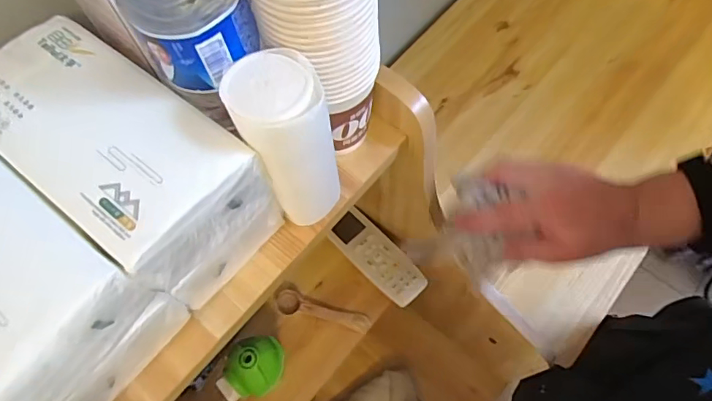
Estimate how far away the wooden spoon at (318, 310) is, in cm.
59.8
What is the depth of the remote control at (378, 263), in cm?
60.4
